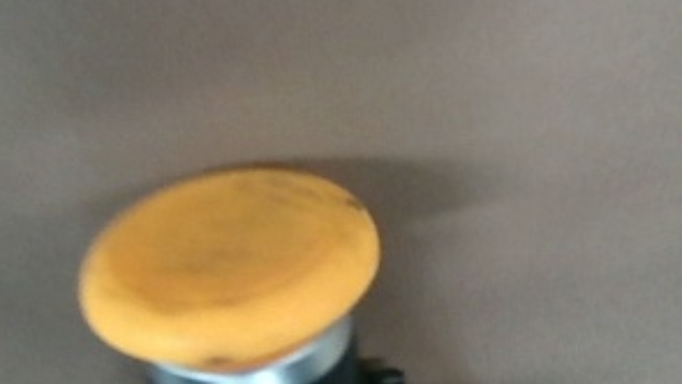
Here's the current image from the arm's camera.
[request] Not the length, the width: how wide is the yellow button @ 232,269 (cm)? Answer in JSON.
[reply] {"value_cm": 3.8}
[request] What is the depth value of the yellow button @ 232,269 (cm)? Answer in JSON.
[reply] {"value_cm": 11.3}
